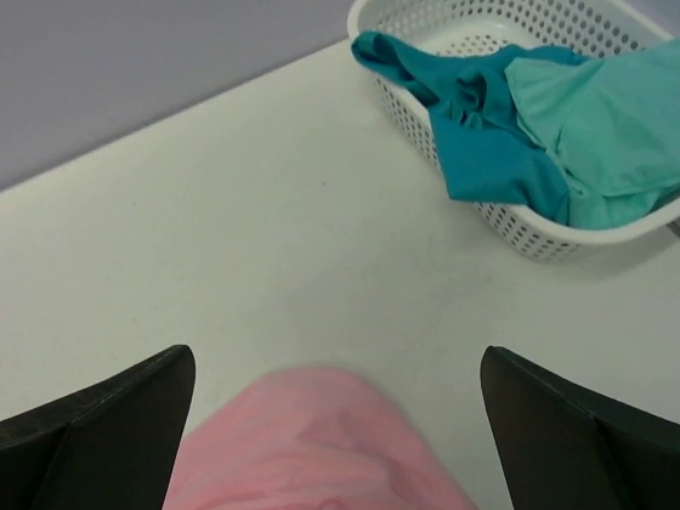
Question: To move the white lattice basket at (534, 232) off the picture by the shortest route, should it be slid left or right?
Answer: right

Question: To centre the turquoise t-shirt at (619, 122) in the frame, would a left or right pan of the camera help?
Answer: right

